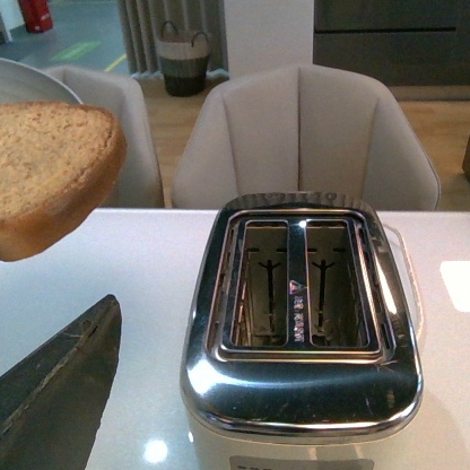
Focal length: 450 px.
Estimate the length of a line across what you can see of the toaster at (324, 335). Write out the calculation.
Physical size ≈ 15.4 cm
Edges: (186, 335), (415, 335)
Apparent size = 415 - 186 = 229 px
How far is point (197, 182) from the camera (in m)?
0.85
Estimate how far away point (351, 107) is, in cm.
89.2
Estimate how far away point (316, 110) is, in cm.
90.0
